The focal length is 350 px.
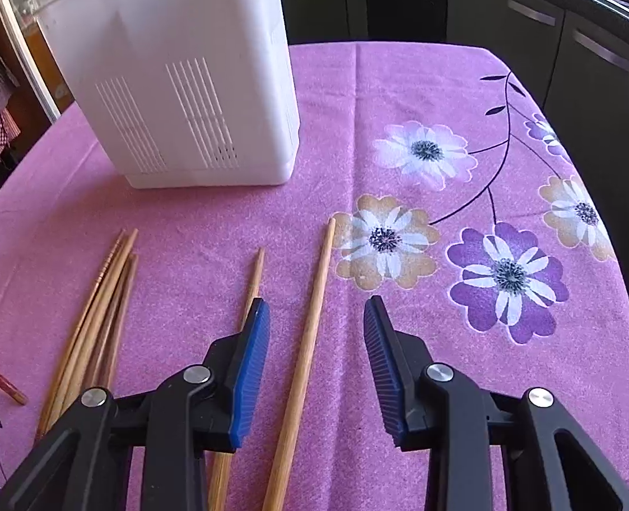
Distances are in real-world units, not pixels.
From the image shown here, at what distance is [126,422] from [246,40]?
0.155 m

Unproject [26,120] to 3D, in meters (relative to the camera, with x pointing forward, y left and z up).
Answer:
(0.897, 1.106, 0.486)

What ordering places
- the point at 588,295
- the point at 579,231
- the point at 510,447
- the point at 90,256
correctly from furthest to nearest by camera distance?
the point at 90,256 > the point at 579,231 > the point at 588,295 > the point at 510,447

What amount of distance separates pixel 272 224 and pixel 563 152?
228 millimetres

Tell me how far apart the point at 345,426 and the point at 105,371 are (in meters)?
0.126

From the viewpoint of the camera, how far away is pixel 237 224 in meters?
0.205

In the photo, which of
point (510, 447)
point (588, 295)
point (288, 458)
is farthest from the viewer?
point (588, 295)

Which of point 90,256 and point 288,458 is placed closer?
point 288,458

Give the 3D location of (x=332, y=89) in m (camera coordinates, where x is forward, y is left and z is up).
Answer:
(0.285, -0.017, 0.149)

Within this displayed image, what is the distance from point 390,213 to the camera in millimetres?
196

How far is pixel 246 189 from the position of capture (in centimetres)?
22.2

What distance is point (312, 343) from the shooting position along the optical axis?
0.506 ft

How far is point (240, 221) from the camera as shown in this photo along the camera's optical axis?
0.206m

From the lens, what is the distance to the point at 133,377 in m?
0.154

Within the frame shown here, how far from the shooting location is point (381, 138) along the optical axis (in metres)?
0.235

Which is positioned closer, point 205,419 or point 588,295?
point 205,419

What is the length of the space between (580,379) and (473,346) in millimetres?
63

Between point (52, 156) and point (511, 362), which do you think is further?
point (52, 156)

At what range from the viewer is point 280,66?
0.545 feet

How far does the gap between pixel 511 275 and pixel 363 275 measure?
80 millimetres

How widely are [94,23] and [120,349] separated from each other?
175 millimetres

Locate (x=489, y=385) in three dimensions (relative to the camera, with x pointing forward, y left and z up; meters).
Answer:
(0.133, -0.078, -0.060)

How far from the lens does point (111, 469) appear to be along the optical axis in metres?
0.055
